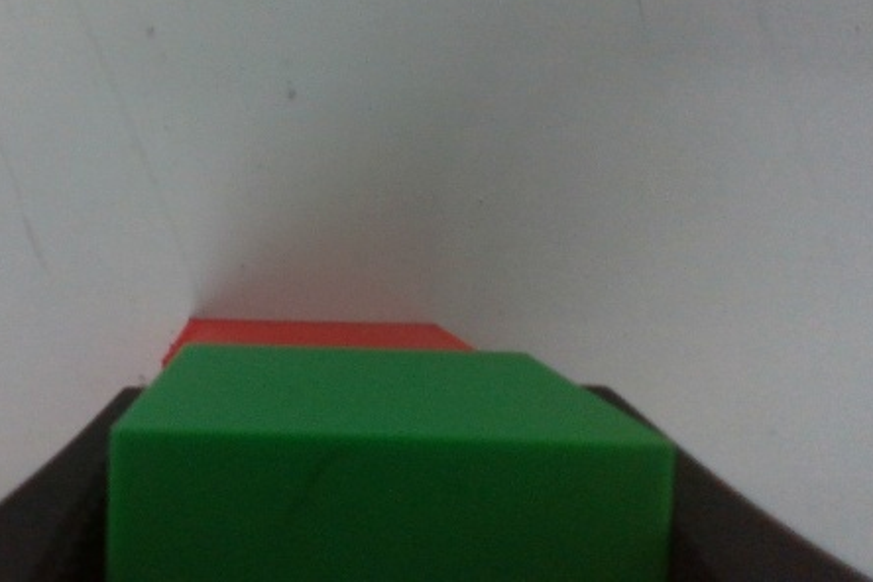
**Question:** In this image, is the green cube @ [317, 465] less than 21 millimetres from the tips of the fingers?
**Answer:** No

